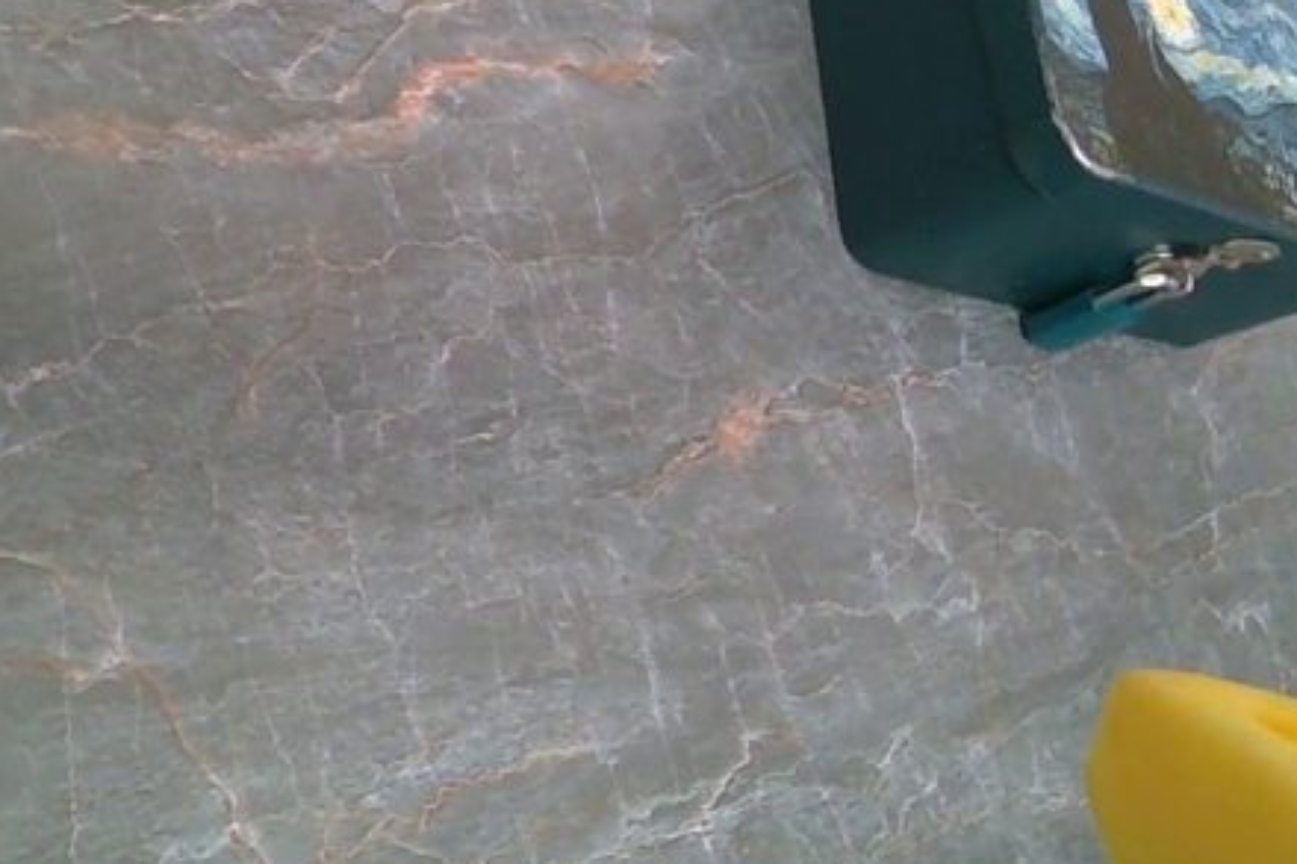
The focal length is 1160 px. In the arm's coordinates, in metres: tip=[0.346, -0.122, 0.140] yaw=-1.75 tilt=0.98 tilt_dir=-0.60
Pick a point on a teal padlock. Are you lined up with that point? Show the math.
Teal padlock: pixel (1095, 314)
Where the gripper would land if it went straight down: (127, 765)
Gap right in the picture ≈ 0.260 m
Gap up in the picture ≈ 0.124 m
Picture right, in the arm's axes = (cos(yaw), sin(yaw)) = (cos(-1.75), sin(-1.75)) = (-0.178, -0.984)
Picture up, in the arm's axes = (-sin(yaw), cos(yaw)) = (0.984, -0.178)
Move = gap right × picture right + gap up × picture up = 0.260 × (-0.178, -0.984) + 0.124 × (0.984, -0.178) = (0.076, -0.278) m
Goal = tip + move = (0.346, -0.122) + (0.076, -0.278) = (0.422, -0.400) m
Length of the move = √(0.076² + (-0.278)²) = 0.288 m
Lined up (within 0.02 m)? 0.288 ≥ 0.02, so no
